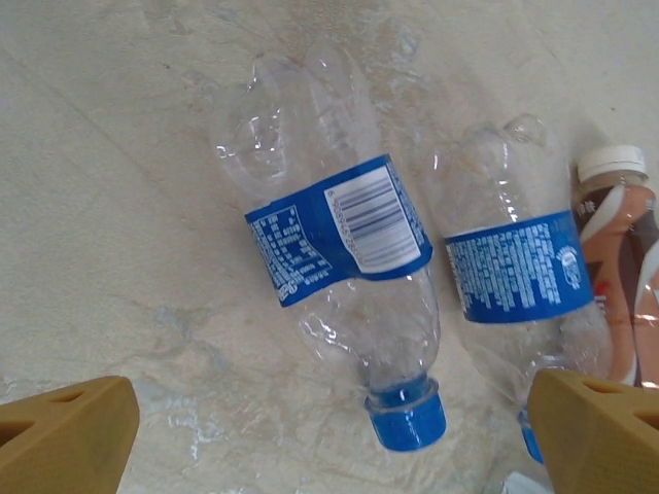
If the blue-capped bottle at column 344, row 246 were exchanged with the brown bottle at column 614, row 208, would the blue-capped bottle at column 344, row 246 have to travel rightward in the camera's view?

Yes

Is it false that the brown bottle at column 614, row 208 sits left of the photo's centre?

Yes

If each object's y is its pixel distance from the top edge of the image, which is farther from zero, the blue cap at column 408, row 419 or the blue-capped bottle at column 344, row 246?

The blue cap

